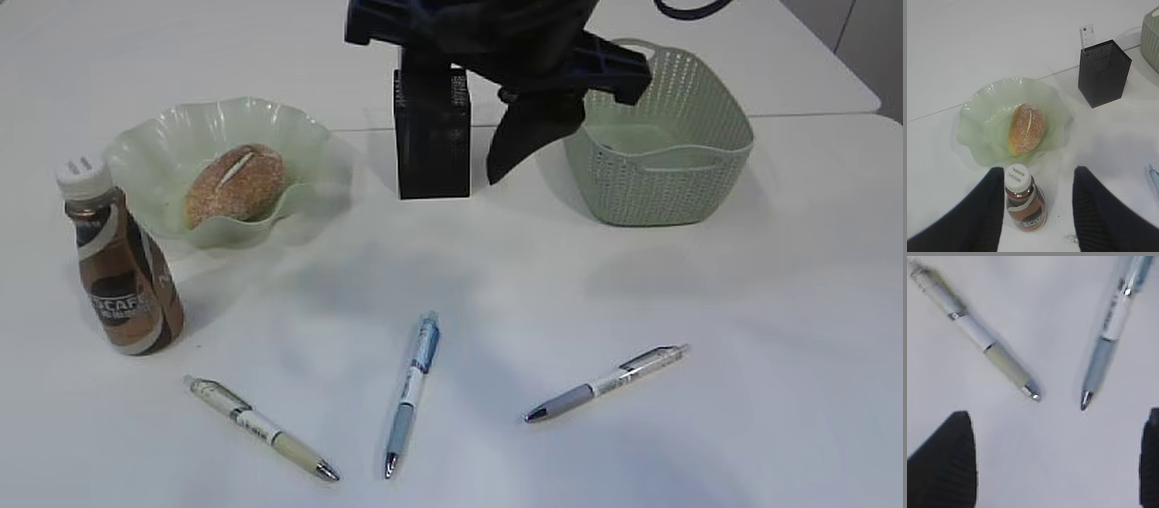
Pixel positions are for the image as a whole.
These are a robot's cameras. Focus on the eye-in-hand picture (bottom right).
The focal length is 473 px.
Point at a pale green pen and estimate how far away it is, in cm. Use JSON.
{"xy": [972, 329], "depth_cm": 35.6}
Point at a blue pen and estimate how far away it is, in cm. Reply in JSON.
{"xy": [1120, 303], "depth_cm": 32.0}
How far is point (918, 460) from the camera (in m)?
0.092
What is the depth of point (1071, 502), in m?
0.363
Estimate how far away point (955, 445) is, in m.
0.098
